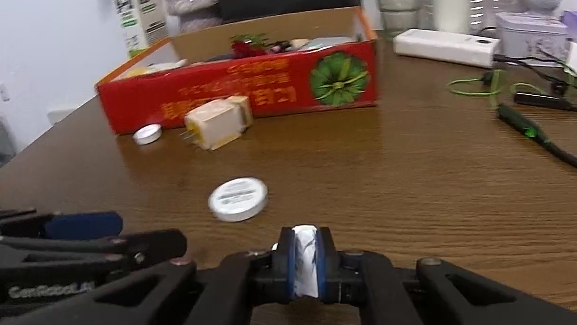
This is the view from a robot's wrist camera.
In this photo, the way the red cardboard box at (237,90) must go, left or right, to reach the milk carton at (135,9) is left.
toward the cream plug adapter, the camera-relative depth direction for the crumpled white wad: farther
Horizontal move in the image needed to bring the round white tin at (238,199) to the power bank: right.
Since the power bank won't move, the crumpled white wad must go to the right in the image to meet it.
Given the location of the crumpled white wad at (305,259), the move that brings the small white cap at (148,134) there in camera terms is 17.7 cm to the right, 5.8 cm down and 24.8 cm back.
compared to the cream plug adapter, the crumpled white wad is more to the right in this shot.
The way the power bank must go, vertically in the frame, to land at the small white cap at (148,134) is down.
